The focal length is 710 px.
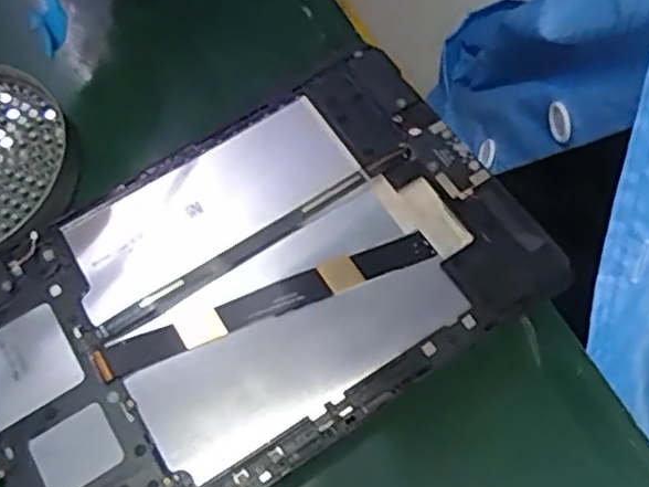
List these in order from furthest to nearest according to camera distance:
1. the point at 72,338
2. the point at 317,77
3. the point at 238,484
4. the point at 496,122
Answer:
the point at 496,122 → the point at 317,77 → the point at 72,338 → the point at 238,484

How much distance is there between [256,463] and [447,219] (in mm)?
131

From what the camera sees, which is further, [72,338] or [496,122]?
[496,122]

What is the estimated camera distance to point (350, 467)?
0.986 feet

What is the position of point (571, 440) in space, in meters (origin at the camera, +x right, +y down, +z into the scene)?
(0.103, 0.083, 0.303)

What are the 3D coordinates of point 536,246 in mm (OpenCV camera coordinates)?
(89, 1, 303)

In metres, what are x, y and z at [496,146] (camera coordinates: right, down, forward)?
(0.104, -0.059, 0.438)

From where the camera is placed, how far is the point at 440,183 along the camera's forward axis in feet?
1.05

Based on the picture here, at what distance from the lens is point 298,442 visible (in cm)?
27.8

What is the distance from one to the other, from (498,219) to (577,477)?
0.11 metres

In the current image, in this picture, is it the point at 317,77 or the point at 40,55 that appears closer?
the point at 317,77

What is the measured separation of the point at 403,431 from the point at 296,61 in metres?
0.21

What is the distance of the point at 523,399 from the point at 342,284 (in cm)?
9.3

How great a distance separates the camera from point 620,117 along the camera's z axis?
0.30 meters

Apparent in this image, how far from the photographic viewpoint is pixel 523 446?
1.000 feet

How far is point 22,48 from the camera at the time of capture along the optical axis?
48.1 centimetres

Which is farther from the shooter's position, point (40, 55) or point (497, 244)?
point (40, 55)

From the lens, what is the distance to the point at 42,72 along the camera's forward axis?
50.0 centimetres

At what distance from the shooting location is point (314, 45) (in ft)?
1.31

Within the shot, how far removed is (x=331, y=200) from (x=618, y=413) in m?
0.15

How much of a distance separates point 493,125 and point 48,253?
27.2 cm

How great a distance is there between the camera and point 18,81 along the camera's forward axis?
377mm

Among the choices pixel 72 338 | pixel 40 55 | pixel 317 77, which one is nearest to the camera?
pixel 72 338
